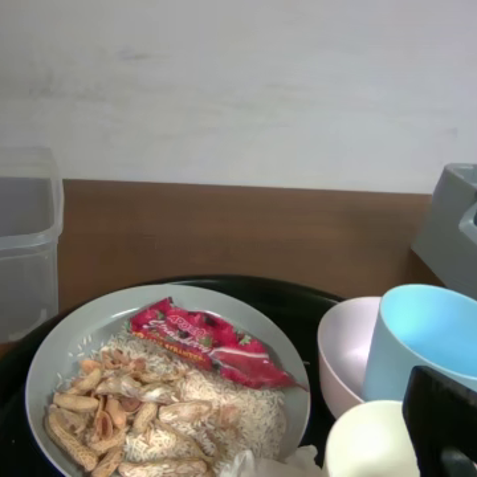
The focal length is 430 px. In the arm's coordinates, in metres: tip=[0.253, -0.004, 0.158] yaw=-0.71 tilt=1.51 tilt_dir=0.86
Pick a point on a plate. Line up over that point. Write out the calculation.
Plate: at (74, 357)
Spot straight below the gripper: below the picture
Gap right in the picture ~ -0.080 m
Gap up in the picture ~ 0.163 m
Picture right, in the arm's axes = (cos(yaw), sin(yaw)) = (cos(-0.71), sin(-0.71)) = (0.758, -0.652)
Picture up, in the arm's axes = (-sin(yaw), cos(yaw)) = (0.652, 0.758)
Move = gap right * picture right + gap up * picture up = -0.080 * (0.758, -0.652) + 0.163 * (0.652, 0.758) = (0.046, 0.176) m
New position = tip + move = (0.253, -0.004) + (0.046, 0.176) = (0.299, 0.172) m
Distance to move = sqrt(0.046**2 + 0.176**2) = 0.182 m
Lined up already (within 0.02 m)? 0.182 >= 0.02, so no
